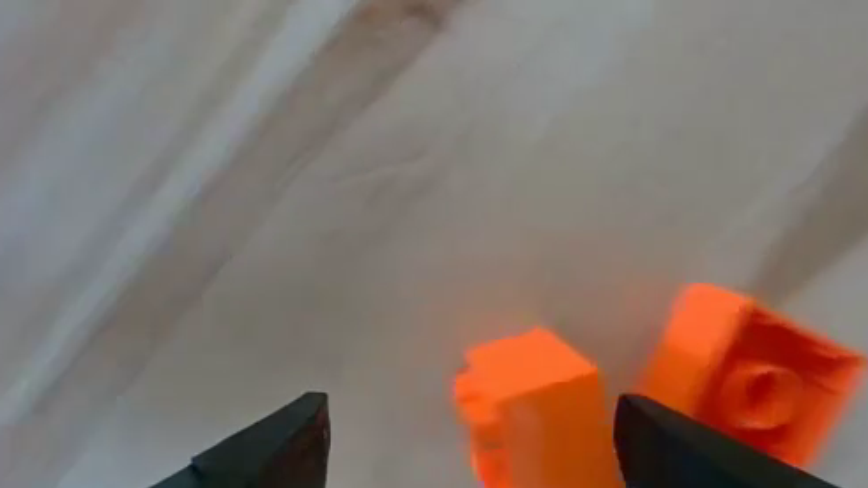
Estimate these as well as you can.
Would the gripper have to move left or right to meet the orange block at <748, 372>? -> right
